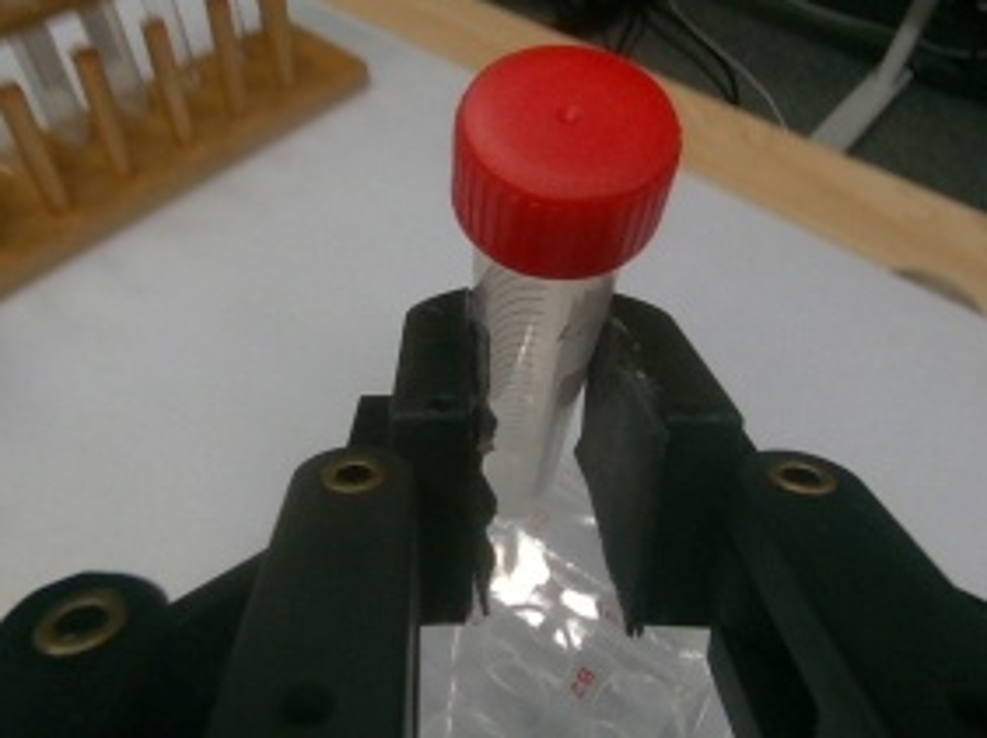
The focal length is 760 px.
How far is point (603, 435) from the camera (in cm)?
9.1
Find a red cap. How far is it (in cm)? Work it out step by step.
Location: (568, 124)
Opposite edges: (561, 278), (572, 48)
Span in the image = sqrt((572 - 561)**2 + (278 - 48)**2) = 230 px
Physical span ~ 1.8 cm
Distance from the camera = focal length * physical span / span in the image = 760 * 1.8 / 230 = 5.9 cm
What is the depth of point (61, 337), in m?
0.28
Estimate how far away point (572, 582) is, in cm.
19.1
